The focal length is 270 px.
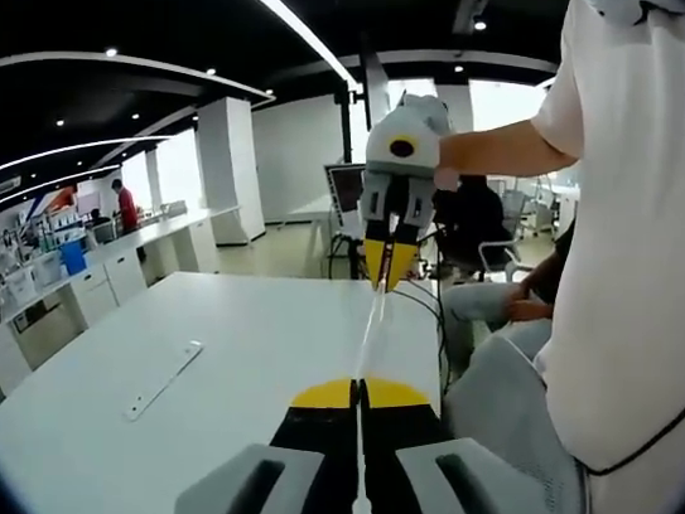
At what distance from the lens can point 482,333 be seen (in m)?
1.021

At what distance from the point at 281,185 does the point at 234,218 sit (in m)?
1.182

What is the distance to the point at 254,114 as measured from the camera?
455.3cm

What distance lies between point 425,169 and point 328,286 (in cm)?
69.1

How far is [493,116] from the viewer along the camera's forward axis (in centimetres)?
356.0

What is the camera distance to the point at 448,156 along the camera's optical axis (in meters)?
0.329

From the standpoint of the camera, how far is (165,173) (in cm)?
487.4

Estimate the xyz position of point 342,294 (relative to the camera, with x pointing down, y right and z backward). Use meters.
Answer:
(0.118, 0.000, -0.844)

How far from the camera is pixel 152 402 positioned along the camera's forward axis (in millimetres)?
414

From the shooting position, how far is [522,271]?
3.522ft

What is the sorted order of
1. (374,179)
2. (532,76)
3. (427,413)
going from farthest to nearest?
(532,76) → (374,179) → (427,413)

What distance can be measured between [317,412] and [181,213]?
17.126 ft

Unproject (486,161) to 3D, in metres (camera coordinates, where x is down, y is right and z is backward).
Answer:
(-0.135, 0.203, -0.321)

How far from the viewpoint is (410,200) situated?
0.263 m

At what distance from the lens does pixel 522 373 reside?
0.269 meters

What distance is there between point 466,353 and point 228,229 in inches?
166.21

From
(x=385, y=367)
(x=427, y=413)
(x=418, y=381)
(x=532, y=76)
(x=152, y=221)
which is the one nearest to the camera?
(x=427, y=413)

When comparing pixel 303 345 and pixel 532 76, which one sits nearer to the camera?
pixel 303 345

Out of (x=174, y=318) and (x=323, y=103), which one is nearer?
(x=174, y=318)

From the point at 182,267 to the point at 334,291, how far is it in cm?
306.5

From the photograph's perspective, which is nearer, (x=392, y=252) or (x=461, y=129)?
(x=392, y=252)

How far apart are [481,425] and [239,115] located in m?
4.924

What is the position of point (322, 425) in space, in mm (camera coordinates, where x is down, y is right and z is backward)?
(52, -7, -70)
